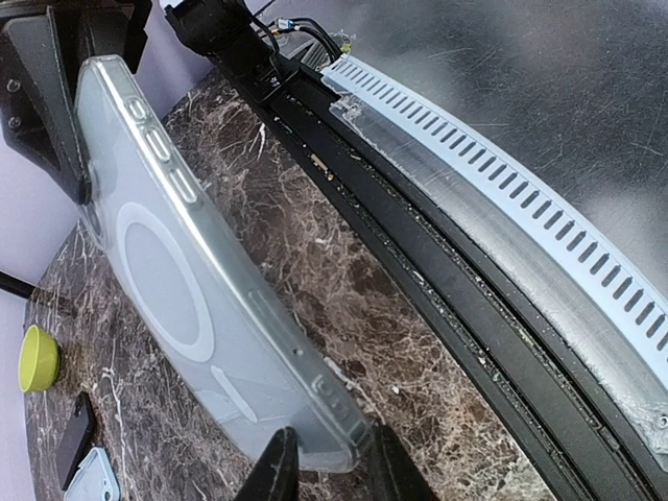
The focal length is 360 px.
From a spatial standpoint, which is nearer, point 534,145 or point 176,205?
point 176,205

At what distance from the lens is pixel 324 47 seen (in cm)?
40.7

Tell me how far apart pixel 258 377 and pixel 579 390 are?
18.7cm

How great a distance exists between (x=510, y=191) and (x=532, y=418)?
0.493ft

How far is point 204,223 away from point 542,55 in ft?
1.081

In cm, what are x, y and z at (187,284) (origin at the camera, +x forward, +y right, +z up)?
(9.0, -3.7, -0.9)

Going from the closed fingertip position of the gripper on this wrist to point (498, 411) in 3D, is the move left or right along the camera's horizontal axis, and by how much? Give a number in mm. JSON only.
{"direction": "right", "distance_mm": 100}

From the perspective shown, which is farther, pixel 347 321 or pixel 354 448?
pixel 347 321

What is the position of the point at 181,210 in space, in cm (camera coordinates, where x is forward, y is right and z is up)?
(8.0, -3.4, 1.0)

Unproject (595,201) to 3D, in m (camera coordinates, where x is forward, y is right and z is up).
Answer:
(0.191, 0.181, 0.033)

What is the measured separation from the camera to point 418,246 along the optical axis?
0.248 metres

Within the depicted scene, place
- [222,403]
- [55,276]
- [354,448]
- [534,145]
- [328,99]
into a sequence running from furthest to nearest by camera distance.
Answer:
[55,276] > [328,99] > [534,145] > [222,403] > [354,448]

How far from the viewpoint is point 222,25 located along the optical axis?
1.163 feet

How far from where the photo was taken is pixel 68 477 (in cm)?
31.9

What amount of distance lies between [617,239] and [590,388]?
95 mm

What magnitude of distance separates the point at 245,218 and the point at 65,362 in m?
0.399

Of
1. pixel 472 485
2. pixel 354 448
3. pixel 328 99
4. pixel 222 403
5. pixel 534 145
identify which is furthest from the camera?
pixel 328 99

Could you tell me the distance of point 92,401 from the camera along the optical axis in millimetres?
368

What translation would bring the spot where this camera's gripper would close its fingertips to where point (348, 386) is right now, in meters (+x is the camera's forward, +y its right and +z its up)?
(0.139, 0.013, -0.038)

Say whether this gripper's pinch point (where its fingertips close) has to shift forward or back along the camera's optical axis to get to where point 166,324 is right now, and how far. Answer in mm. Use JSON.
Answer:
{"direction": "forward", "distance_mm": 19}

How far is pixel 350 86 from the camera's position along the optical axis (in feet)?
1.142

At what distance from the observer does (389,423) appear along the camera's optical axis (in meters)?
0.208

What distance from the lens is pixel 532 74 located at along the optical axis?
0.248 metres

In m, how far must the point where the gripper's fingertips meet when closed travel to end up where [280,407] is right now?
0.020

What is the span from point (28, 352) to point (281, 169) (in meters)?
0.540

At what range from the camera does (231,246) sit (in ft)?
0.267

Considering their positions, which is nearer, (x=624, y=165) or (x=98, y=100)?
(x=98, y=100)
